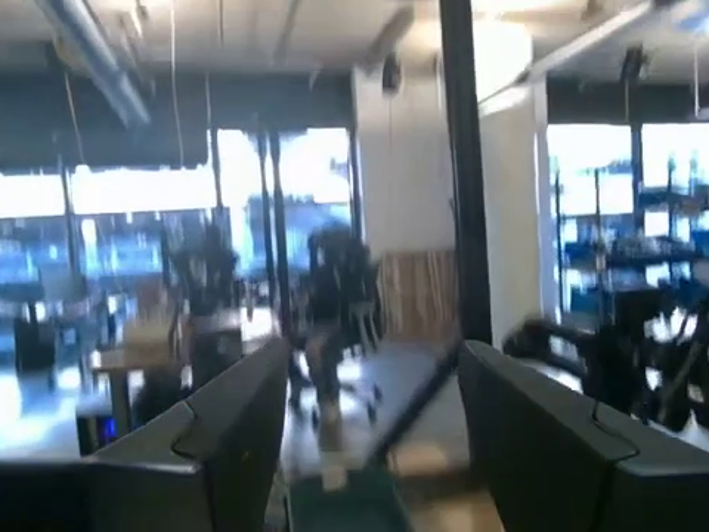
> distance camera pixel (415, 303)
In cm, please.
472.8 centimetres
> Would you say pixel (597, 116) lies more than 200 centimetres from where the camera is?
yes
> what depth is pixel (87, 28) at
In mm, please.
3017 millimetres
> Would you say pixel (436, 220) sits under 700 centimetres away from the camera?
yes
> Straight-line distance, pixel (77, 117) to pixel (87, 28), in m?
1.191 metres
